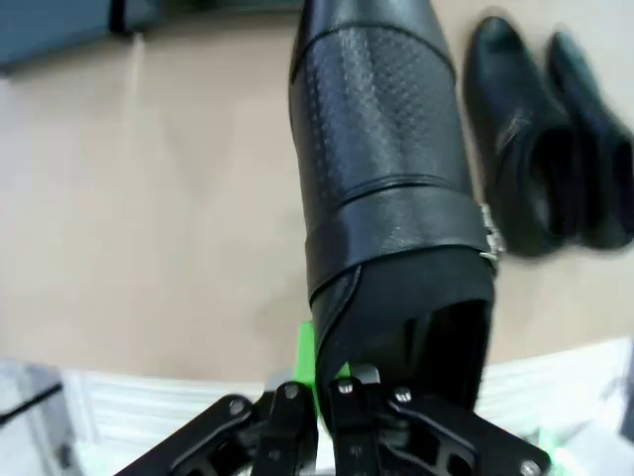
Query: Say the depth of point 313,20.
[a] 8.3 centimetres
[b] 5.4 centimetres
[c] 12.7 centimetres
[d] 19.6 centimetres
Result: c
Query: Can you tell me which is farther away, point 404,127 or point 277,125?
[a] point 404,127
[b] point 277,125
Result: b
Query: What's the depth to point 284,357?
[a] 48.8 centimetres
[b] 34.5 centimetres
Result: b
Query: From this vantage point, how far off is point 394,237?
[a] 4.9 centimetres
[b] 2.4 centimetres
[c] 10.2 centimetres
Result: c
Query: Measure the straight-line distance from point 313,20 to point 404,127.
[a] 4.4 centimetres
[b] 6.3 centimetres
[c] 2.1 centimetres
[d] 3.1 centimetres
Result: b
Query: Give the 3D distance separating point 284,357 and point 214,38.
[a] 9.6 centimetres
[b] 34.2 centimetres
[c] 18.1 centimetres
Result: b
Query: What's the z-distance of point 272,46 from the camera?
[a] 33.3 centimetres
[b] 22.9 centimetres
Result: a
